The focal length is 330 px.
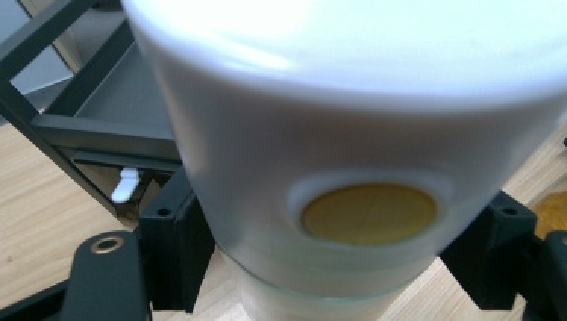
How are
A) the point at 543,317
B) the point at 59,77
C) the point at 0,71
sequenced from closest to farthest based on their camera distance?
the point at 543,317 → the point at 0,71 → the point at 59,77

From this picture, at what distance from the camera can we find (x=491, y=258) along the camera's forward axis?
72 mm

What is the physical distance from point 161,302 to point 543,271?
78 mm

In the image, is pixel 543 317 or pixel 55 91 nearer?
pixel 543 317

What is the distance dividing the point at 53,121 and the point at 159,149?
63 mm

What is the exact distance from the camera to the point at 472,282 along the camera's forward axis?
3.04 inches

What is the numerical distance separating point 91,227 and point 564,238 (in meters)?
0.324

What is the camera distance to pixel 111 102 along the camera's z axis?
214 mm

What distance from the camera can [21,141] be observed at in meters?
0.367

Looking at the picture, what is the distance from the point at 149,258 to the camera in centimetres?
7.0

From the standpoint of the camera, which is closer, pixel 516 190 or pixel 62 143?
pixel 62 143

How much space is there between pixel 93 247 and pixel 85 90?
0.188m

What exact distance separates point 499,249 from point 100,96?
232 millimetres

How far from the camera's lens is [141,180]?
19.2cm

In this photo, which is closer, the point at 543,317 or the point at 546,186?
the point at 543,317

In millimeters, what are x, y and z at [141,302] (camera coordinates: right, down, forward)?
(-22, 22, 51)

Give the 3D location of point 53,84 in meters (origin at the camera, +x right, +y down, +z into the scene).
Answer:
(-0.989, -0.330, 1.404)

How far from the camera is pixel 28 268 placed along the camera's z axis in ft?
0.899

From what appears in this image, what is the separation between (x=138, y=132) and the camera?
0.169 meters

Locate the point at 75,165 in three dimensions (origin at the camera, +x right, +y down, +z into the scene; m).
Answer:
(-0.135, 0.003, 0.212)

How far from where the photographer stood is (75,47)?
5.082 ft

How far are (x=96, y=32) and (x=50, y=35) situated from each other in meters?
1.817

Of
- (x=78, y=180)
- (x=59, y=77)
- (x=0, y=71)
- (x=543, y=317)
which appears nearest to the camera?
(x=543, y=317)
